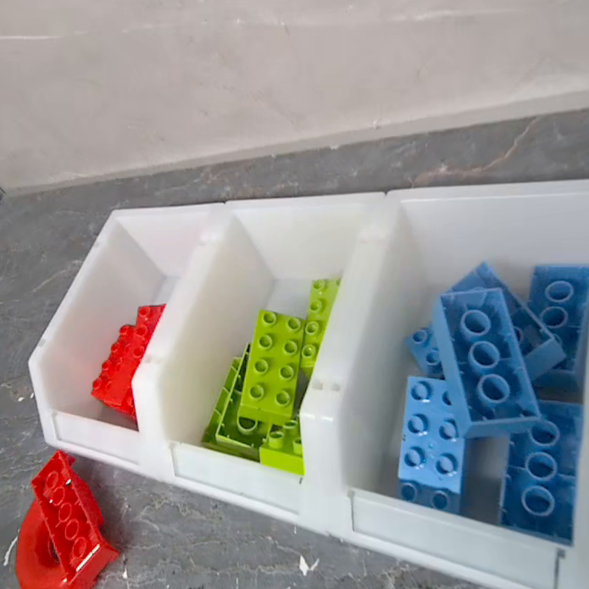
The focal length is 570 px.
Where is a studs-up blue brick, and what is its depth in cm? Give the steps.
Pixel: (430, 429)
Endpoints: (401, 442), (465, 447)
Span in pixels = √((465 − 401)² + (447 − 442)²) = 64 px
Actual span ≈ 3.1 cm
Distance from the camera = focal length × actual span ÷ span in pixels = 570 × 3.1 ÷ 64 = 27.6 cm
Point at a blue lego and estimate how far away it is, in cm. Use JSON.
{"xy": [544, 450], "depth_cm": 27.5}
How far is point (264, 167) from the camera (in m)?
0.549
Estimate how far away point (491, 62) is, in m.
0.442
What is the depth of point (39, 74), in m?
0.642
